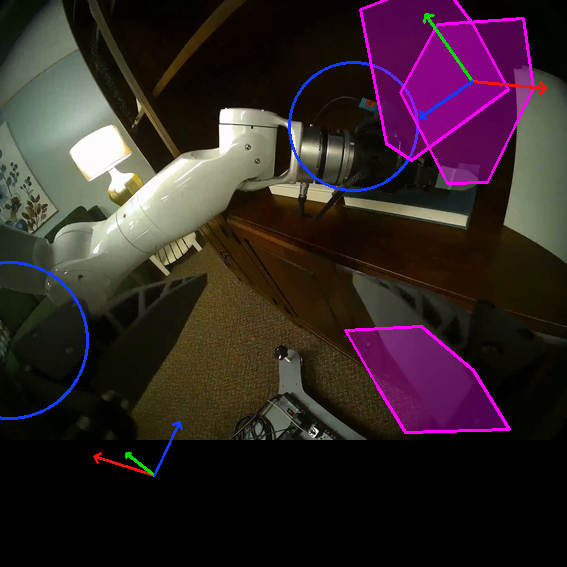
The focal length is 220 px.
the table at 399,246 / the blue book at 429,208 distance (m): 0.08
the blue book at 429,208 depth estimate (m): 0.34
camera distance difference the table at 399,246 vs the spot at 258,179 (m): 0.09
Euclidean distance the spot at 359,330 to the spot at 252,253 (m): 0.39
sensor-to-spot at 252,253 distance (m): 0.72
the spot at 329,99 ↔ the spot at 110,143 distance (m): 1.76
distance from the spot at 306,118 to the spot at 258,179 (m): 0.43
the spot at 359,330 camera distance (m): 0.52
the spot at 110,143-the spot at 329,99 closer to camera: spot at 329,99
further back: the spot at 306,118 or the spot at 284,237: spot at 306,118
